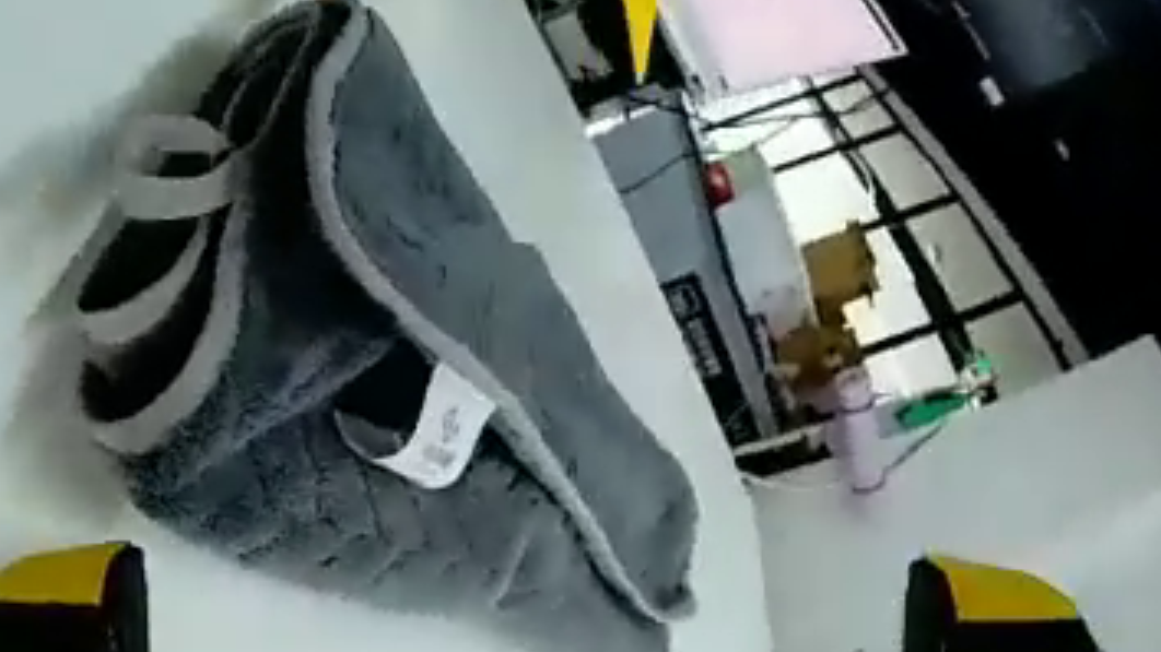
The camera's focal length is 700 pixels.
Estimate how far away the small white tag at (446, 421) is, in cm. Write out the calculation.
Real span ≈ 2.9 cm
Opposite edges: (412, 479), (469, 383)
Apparent span = √((469 − 412)² + (479 − 383)²) = 112 px
Distance from the camera = focal length × real span ÷ apparent span = 700 × 2.9 ÷ 112 = 18.1 cm
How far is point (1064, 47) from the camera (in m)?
0.554
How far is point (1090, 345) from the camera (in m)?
2.824
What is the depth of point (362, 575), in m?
0.161
